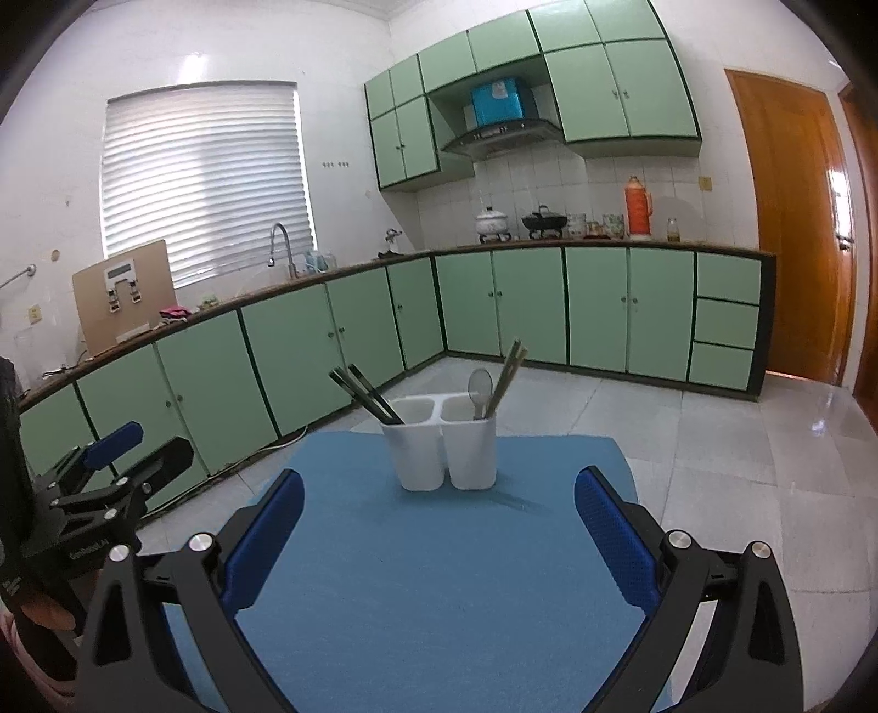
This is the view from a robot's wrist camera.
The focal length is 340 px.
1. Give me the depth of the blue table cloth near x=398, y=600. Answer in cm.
About 29.8 cm from the camera.
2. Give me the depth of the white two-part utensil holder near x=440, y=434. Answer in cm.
About 42.2 cm from the camera.
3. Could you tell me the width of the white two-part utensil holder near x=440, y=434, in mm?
About 140 mm, judging by the image.
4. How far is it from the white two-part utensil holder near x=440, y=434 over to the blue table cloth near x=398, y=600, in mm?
Looks like 210 mm.
